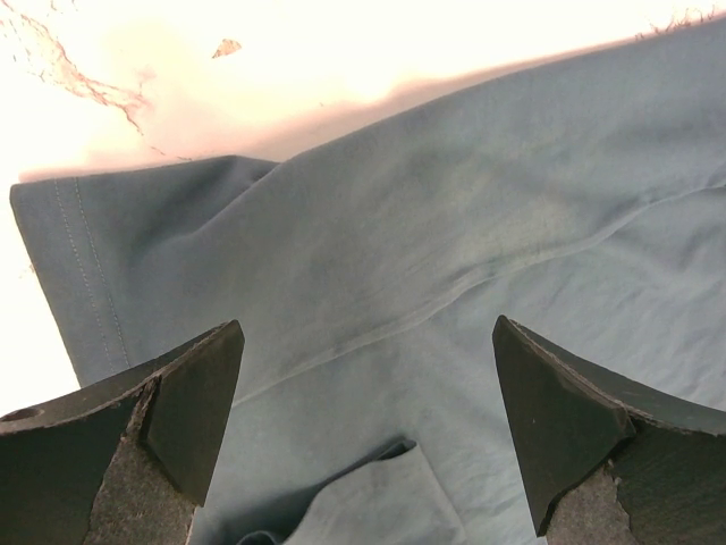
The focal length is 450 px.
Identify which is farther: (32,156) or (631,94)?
(631,94)

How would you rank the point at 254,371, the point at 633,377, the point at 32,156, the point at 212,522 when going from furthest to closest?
the point at 633,377, the point at 212,522, the point at 254,371, the point at 32,156

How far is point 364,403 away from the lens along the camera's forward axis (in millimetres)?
247

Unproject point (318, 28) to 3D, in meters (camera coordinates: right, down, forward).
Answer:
(-0.021, -0.100, 0.180)

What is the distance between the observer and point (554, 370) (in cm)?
9.9

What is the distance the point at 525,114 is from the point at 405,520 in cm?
25.3

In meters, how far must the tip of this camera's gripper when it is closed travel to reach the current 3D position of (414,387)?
0.12

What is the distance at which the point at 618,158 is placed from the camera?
249mm

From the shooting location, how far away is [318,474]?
9.94 inches

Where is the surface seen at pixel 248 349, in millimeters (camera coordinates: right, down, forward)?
(-58, 36, 215)

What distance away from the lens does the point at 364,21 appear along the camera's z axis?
0.18 meters

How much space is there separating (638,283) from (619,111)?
0.11 metres

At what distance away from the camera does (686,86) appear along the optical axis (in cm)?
24.9

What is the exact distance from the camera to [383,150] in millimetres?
205

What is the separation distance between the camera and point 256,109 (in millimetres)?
182

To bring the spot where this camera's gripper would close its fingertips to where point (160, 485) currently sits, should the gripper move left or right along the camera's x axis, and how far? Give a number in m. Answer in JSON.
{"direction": "left", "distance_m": 0.042}

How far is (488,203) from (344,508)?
0.19m

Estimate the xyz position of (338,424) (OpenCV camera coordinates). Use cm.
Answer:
(-1.7, 8.3, 24.6)

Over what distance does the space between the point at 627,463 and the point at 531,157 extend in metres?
0.19

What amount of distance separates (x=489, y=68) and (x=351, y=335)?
0.15 m

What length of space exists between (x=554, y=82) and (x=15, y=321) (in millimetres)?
266

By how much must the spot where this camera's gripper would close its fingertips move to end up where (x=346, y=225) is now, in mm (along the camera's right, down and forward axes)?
(-9, -42, 61)

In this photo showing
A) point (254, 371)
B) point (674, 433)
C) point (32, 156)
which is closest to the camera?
point (674, 433)

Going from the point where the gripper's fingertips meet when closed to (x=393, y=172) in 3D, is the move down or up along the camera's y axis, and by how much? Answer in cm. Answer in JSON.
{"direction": "up", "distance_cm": 6.7}

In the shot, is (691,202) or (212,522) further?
(691,202)

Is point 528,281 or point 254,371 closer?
point 254,371

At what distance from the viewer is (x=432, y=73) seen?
201 mm
